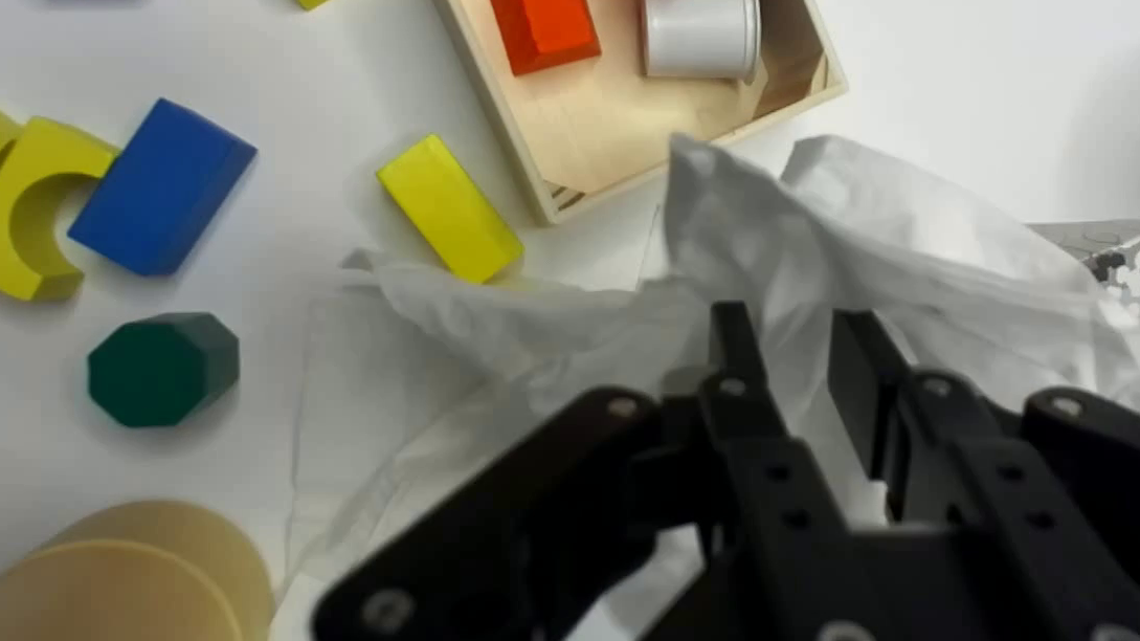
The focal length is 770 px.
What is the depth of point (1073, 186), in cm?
41.4
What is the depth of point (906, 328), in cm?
16.5
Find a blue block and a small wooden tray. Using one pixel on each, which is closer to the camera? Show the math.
Blue block: pixel (162, 191), depth ≈ 28.3 cm
Small wooden tray: pixel (585, 117), depth ≈ 34.6 cm
Depths: 28.3 < 34.6
Closer: blue block
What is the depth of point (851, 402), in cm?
15.5
